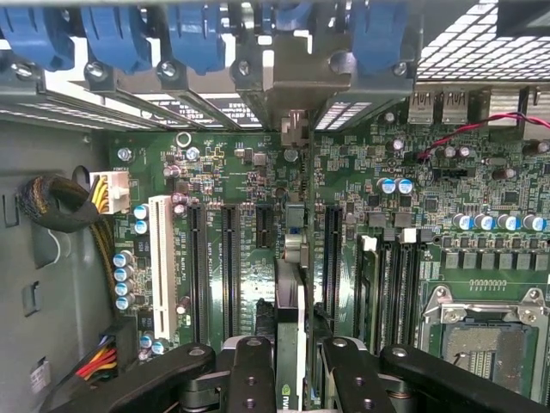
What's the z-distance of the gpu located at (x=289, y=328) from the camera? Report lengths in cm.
12.8 centimeters.
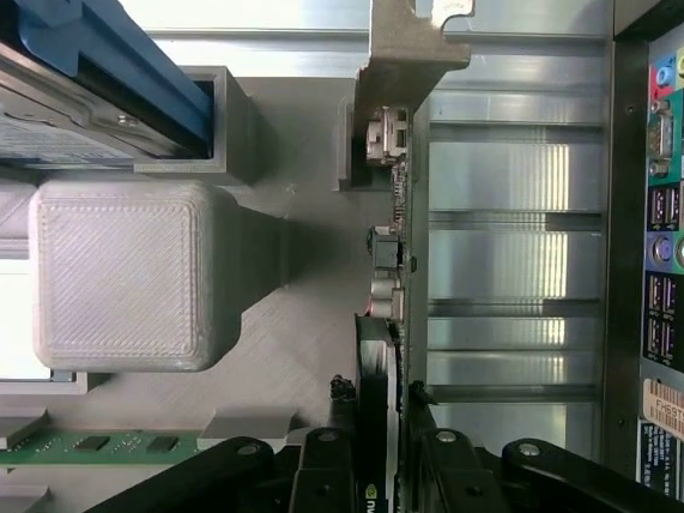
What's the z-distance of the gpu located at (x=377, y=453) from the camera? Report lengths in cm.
13.3 centimeters.
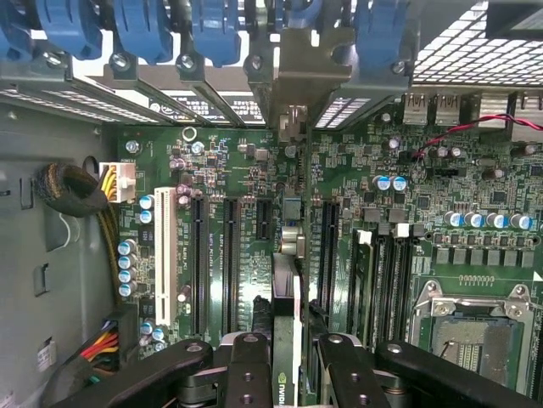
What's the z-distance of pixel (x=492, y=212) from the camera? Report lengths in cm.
20.5 centimeters.
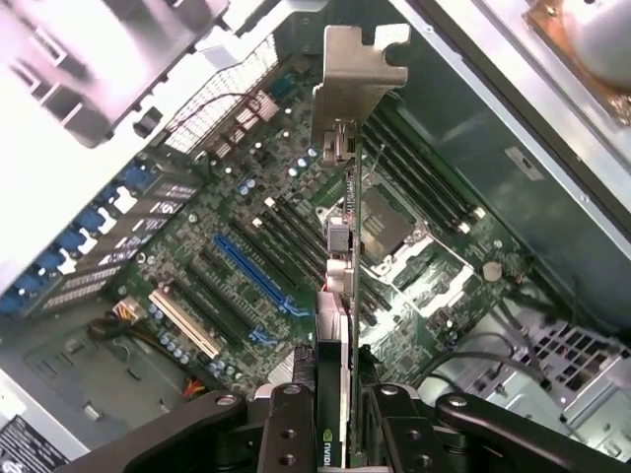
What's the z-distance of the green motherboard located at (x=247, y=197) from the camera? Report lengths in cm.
37.6 centimeters.
